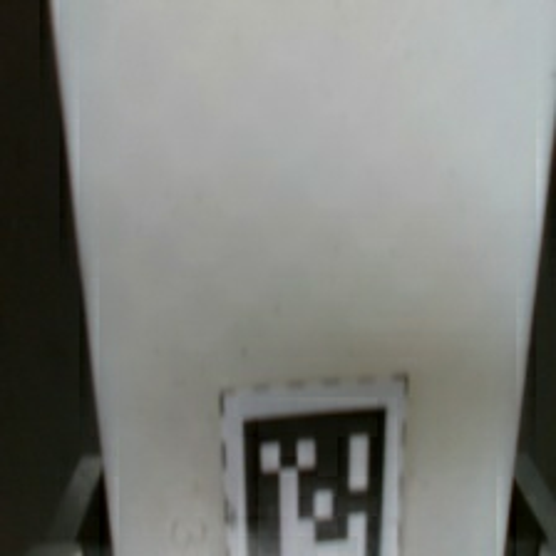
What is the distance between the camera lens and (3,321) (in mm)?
219
